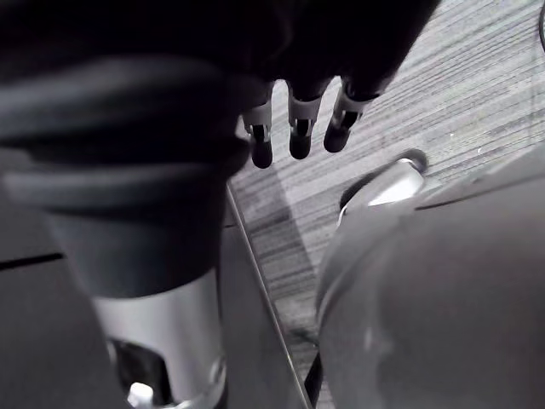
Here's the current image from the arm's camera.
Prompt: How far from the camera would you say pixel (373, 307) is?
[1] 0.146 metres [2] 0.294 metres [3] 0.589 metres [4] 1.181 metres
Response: 1

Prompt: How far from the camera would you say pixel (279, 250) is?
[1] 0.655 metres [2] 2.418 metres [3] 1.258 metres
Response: 1

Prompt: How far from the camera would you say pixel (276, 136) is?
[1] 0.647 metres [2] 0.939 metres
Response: 1

